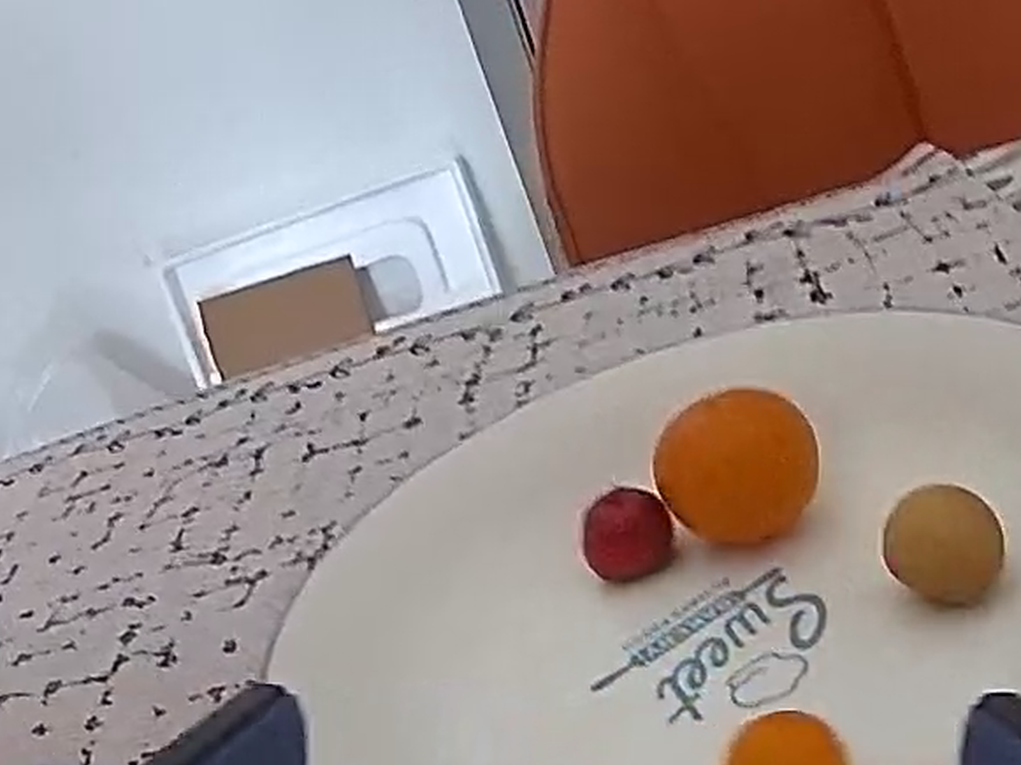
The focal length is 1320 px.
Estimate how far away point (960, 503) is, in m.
0.278
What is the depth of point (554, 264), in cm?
178.9
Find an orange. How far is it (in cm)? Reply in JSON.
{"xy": [740, 459], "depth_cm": 30.3}
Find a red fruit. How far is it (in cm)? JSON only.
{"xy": [622, 531], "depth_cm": 32.4}
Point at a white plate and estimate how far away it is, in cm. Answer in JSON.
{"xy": [515, 728], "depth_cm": 29.1}
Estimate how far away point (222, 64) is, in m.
1.677
